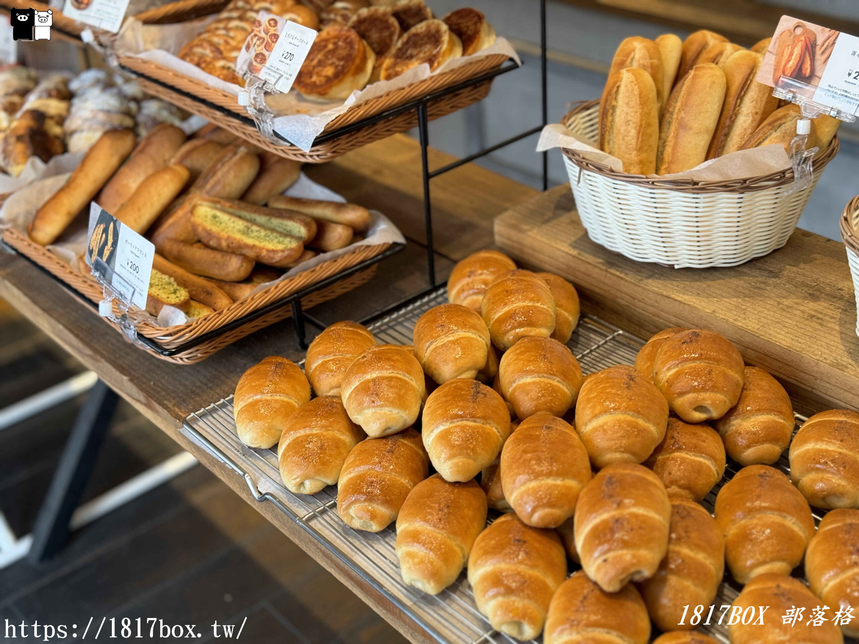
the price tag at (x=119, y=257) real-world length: 10.6 cm
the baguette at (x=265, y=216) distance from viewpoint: 121.1 cm
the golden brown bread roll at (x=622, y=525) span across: 6.6 cm
